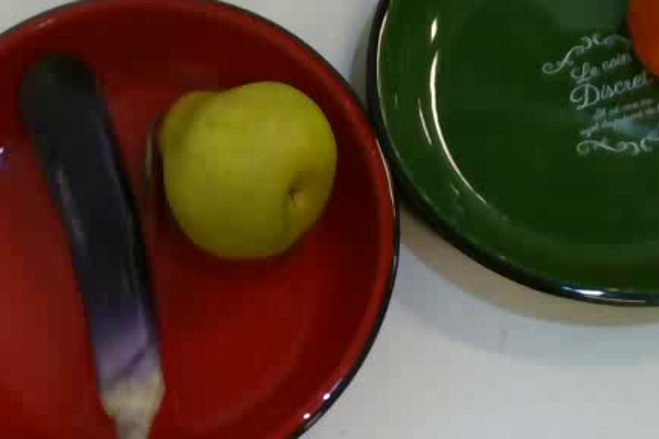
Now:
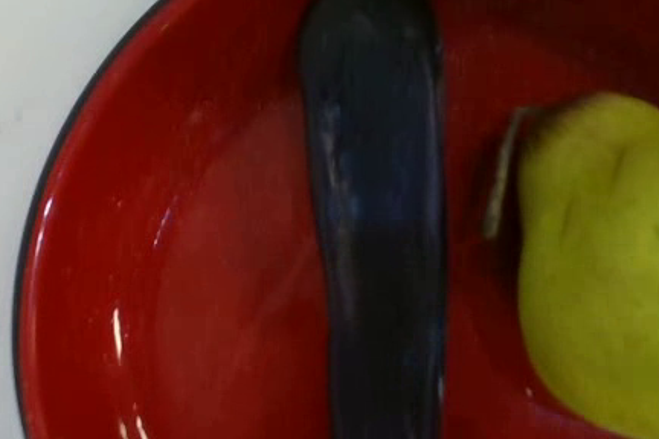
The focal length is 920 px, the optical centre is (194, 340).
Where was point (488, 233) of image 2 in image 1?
[147, 174]
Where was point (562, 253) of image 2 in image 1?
[174, 156]
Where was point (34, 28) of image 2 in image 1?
out of view
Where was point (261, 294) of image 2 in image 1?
[33, 260]
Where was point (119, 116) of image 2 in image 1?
out of view
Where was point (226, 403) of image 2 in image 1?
[24, 330]
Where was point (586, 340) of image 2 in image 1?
[194, 192]
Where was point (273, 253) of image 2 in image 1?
[36, 234]
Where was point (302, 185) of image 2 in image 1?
[45, 191]
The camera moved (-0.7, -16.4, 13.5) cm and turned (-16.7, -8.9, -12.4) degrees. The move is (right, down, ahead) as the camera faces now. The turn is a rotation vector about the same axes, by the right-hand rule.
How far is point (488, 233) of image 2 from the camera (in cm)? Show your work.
Same point in image 1: (147, 174)
Lens distortion: small
Without the rotation = (147, 174) rotated by (16.7, 8.9, 12.4) degrees = (365, -119)
Disparity in y = -119 - 233 = -352 px
Pixels from centre = -119 - 340 = -459 px
Depth = (focal length × move down - pixels from centre × move ahead) / disparity = (920 × (-16.4) - (-459) × 13.5) / (-352) = (-15088 - (-6196.5)) / (-352) = -8891.5 / (-352) = 25.3 cm
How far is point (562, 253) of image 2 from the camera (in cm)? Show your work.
Same point in image 1: (174, 156)
Lens distortion: small
Without the rotation = (174, 156) rotated by (16.7, 8.9, 12.4) degrees = (400, -136)
Disparity in y = -136 - 253 = -389 px
Pixels from centre = -136 - 340 = -476 px
Depth = (focal length × move down - pixels from centre × move ahead) / disparity = (920 × (-16.4) - (-476) × 13.5) / (-389) = (-15088 - (-6426)) / (-389) = -8662 / (-389) = 22.3 cm
